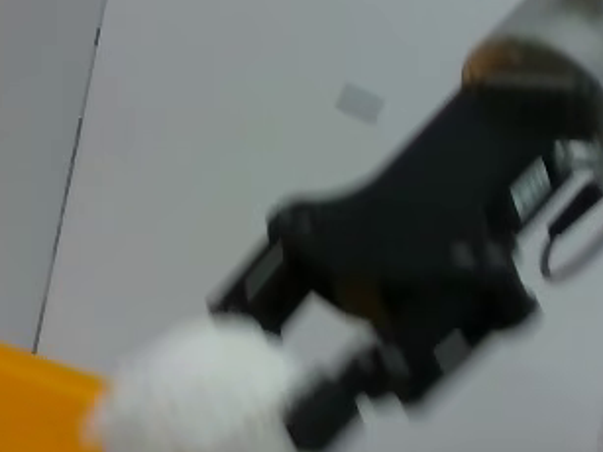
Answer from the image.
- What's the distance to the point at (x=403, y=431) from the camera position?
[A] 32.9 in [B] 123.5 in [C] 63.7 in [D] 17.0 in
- A
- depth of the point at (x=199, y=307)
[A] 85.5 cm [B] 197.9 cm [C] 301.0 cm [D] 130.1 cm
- A
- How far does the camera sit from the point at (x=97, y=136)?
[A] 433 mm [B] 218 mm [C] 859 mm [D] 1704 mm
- C
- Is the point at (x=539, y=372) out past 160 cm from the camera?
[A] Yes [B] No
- B
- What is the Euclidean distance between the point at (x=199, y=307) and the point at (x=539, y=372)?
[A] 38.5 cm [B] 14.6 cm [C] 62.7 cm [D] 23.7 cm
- D
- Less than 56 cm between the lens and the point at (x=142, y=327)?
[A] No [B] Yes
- A
